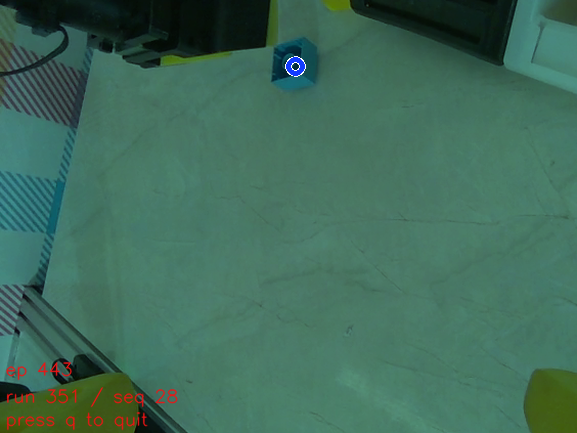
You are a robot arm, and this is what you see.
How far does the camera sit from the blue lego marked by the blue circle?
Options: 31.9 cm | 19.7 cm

31.9 cm

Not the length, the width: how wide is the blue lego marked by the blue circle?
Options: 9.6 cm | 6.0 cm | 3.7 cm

3.7 cm

